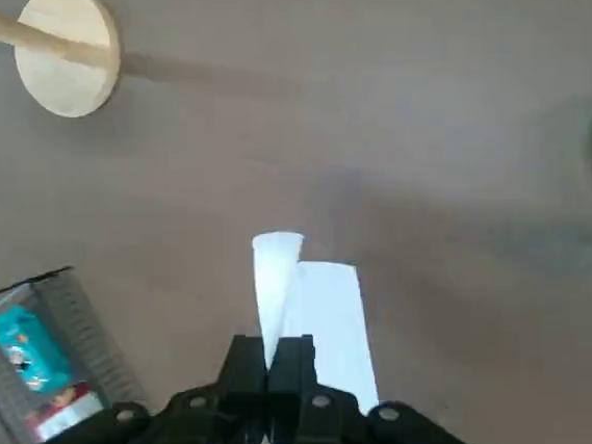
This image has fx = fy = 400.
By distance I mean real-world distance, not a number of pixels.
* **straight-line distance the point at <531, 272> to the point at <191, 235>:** 14.4 inches.
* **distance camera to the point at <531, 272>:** 15.0 inches.
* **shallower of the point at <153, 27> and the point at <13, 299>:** The point at <153, 27>.
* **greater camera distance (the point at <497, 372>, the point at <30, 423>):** The point at <30, 423>.
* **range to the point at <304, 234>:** 17.4 inches.
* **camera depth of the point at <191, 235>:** 19.0 inches.
